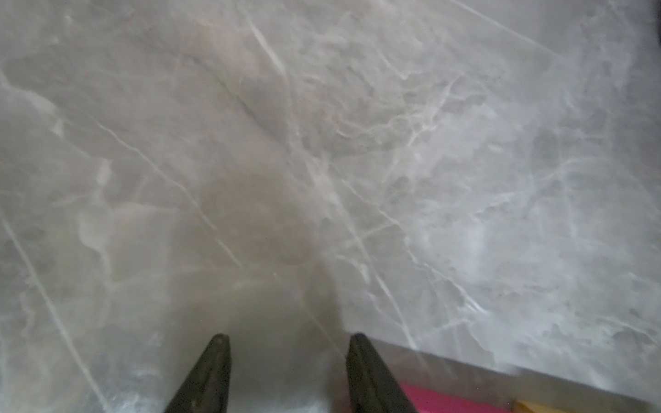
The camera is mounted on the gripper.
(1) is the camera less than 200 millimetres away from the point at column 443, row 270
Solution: yes
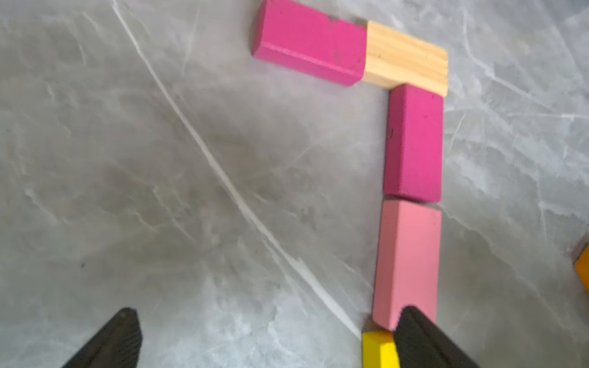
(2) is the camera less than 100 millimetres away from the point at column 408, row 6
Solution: no
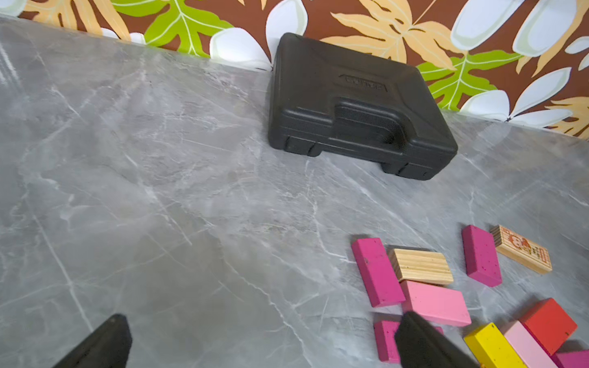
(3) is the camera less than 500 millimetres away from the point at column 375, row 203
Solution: yes
